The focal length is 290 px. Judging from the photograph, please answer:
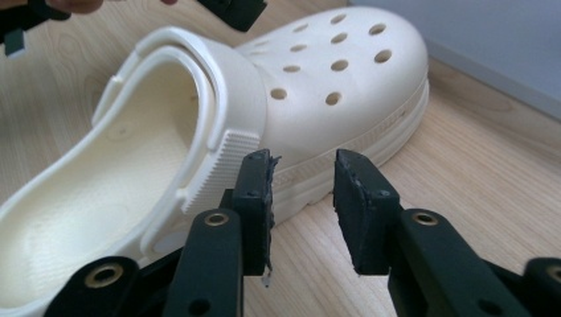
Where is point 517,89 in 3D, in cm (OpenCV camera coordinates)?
(15.5, -4.5, 18.6)

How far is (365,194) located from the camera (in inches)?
2.96

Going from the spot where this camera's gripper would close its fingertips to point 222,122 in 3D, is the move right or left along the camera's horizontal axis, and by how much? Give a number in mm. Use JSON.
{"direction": "left", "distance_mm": 29}

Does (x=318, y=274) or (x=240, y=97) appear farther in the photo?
(x=318, y=274)

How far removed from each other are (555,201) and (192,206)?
0.187m

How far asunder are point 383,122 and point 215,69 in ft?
0.295

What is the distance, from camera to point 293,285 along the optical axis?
15.4cm

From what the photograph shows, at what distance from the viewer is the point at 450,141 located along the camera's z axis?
18.2cm

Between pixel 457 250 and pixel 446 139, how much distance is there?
146 millimetres

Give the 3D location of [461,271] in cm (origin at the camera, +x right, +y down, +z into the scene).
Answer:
(3.4, 2.1, 5.3)

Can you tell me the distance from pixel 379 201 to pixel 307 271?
0.326 ft

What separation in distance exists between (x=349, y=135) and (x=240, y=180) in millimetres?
78

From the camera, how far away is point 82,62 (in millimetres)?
290

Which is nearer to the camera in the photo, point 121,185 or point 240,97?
point 240,97

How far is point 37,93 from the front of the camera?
277 mm

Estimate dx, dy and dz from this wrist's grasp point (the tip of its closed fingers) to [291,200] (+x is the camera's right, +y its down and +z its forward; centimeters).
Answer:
(-0.2, 1.6, 4.5)

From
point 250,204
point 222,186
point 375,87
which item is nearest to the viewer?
point 250,204

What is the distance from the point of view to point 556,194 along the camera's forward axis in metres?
0.156

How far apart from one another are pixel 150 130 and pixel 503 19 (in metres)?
0.262

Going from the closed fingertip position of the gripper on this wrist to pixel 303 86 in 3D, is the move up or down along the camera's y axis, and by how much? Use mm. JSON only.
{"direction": "up", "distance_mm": 40}

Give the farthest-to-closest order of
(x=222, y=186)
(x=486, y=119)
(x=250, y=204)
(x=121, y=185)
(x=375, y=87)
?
1. (x=486, y=119)
2. (x=121, y=185)
3. (x=375, y=87)
4. (x=222, y=186)
5. (x=250, y=204)

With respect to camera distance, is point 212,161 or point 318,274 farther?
point 318,274

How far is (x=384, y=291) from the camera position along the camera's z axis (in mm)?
146

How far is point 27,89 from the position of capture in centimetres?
28.3

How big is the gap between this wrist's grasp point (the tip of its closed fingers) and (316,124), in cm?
2.9

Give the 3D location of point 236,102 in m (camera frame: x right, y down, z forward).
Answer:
(-0.016, -0.020, 0.105)

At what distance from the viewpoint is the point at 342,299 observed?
14.7 cm
